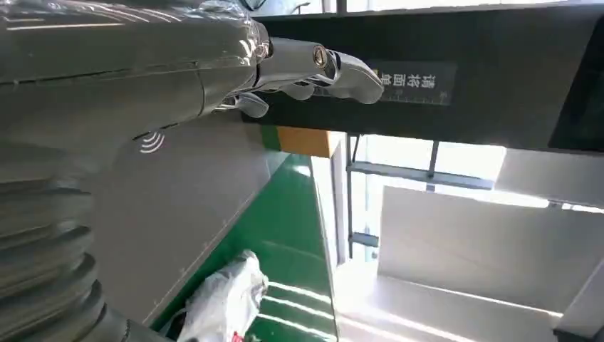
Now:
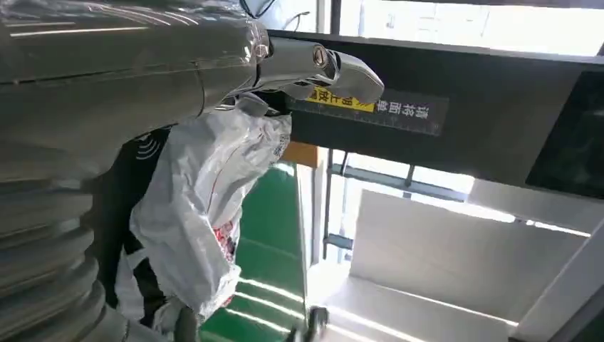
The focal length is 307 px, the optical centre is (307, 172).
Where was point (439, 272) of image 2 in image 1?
[471, 265]
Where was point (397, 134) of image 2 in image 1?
[404, 108]
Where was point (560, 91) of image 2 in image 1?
[579, 39]
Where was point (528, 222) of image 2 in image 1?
[564, 206]
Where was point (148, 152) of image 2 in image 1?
[152, 146]
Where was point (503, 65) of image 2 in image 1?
[512, 19]
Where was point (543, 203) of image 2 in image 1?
[578, 184]
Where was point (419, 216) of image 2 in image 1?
[445, 208]
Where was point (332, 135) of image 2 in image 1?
[338, 116]
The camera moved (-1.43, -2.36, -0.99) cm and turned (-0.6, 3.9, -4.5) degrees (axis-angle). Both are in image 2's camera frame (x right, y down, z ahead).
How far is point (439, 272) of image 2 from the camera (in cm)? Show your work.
In image 1: (471, 265)
Lens distortion: small
Without the rotation = (471, 265) rotated by (0.6, -3.9, 4.5) degrees = (437, 270)
Parallax in x = 437 − 439 = -2 px, too small to triangulate
Depth ≈ 257.6 cm
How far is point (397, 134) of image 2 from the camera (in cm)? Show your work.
In image 1: (404, 108)
Lens distortion: small
Without the rotation = (404, 108) rotated by (0.6, -3.9, 4.5) degrees = (386, 113)
Parallax in y = 113 − 134 = -21 px
Pixels from centre = 113 − 172 = -59 px
Depth = (focal length × move down − pixels from centre × move ahead) ÷ parallax = (307 × (-2.36) − (-59) × (-0.99)) ÷ (-21) = (-724.52 − 58.41) ÷ (-21) = -782.93 ÷ (-21) = 37.3 cm
